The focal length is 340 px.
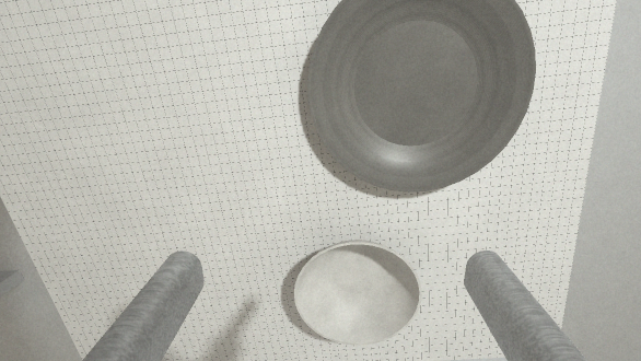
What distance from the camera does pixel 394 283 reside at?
1.423 ft

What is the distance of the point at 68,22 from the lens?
1.161 feet

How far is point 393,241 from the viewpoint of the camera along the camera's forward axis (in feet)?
1.39

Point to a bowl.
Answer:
(358, 292)

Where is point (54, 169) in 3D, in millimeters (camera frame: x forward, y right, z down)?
(418, -322, -14)

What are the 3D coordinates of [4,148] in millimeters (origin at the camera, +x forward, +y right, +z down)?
(412, -374, -39)

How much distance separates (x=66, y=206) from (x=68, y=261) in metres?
0.09

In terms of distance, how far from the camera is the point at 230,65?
358 mm

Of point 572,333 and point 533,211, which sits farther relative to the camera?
point 572,333

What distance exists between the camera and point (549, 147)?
36.7 cm

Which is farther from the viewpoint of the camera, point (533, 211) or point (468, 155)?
point (533, 211)

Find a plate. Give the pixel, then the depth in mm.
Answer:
(421, 80), 347 mm

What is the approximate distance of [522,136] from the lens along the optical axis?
1.197 feet

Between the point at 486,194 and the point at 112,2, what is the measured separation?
1.493 ft

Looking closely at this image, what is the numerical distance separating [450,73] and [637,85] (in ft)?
3.85

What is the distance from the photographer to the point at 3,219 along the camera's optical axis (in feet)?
4.63

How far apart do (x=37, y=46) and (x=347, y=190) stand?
1.211 feet

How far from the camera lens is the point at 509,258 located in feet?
1.39
